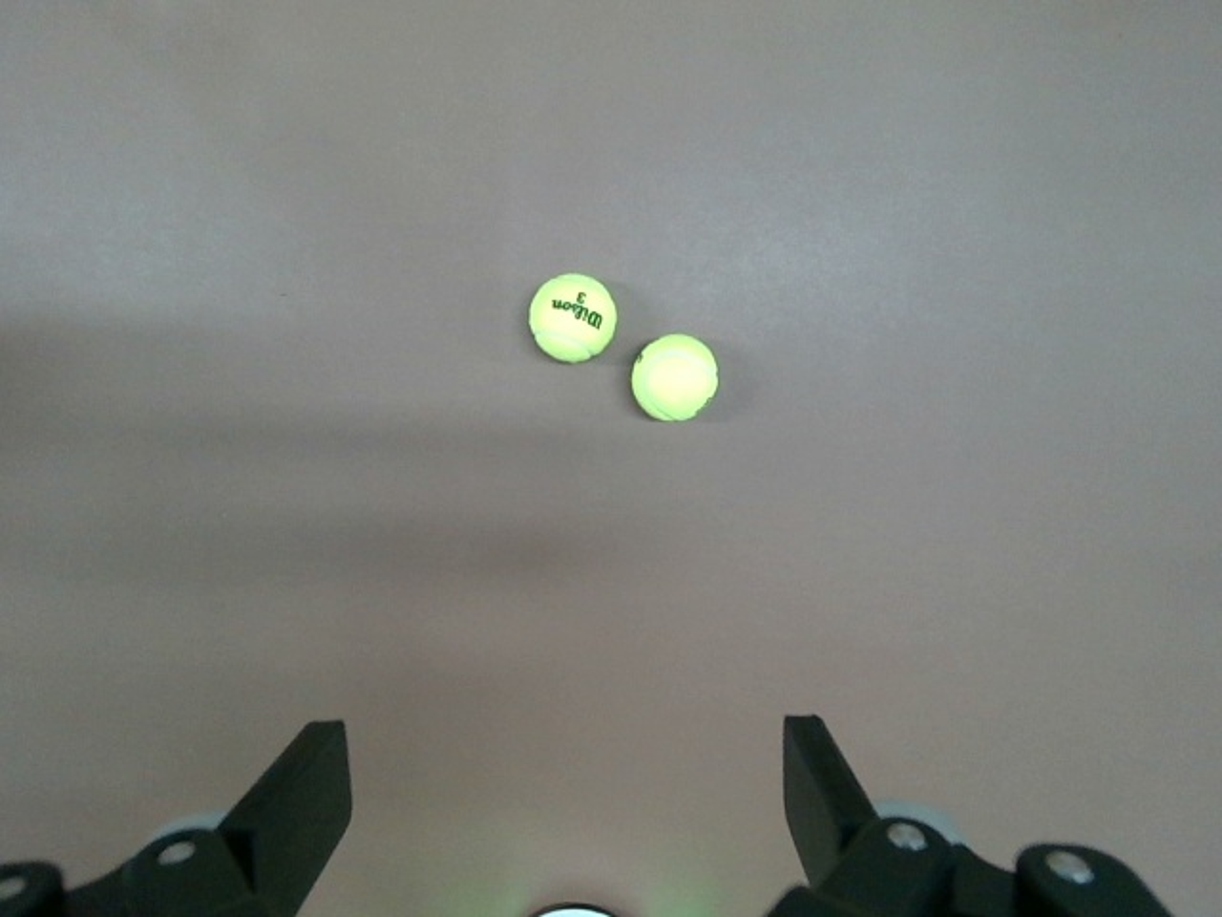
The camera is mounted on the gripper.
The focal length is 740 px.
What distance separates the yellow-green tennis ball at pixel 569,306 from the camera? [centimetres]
55.5 cm

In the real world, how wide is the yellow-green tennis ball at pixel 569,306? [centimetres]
6.4 cm

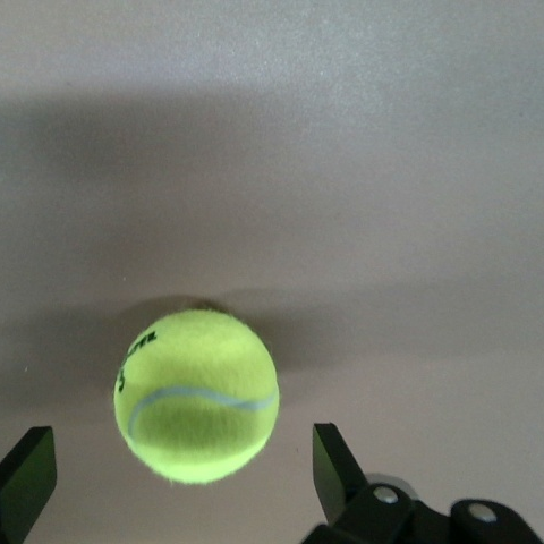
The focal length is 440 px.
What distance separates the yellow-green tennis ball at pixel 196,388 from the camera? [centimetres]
15.6 cm

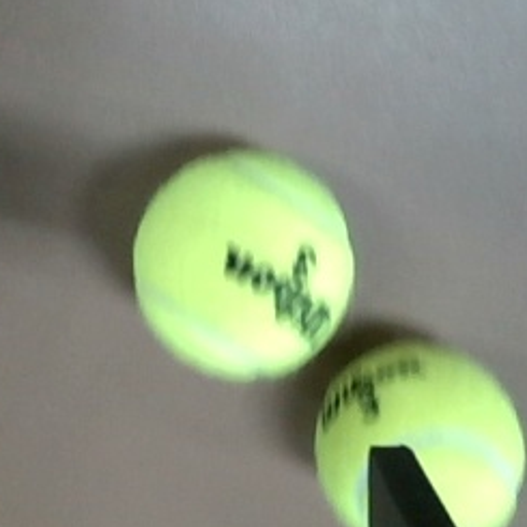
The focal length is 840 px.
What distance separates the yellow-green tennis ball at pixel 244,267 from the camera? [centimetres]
22.7 cm

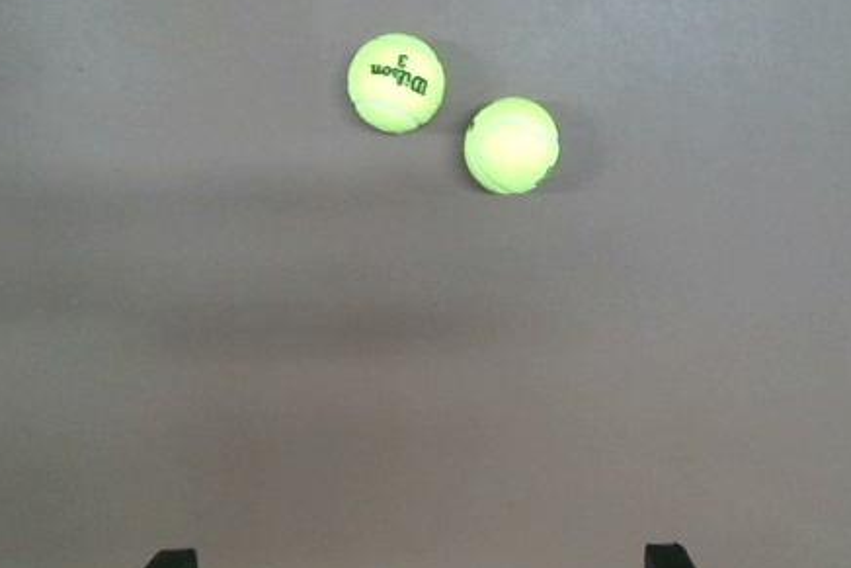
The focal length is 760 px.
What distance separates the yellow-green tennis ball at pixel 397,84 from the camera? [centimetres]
51.1 cm

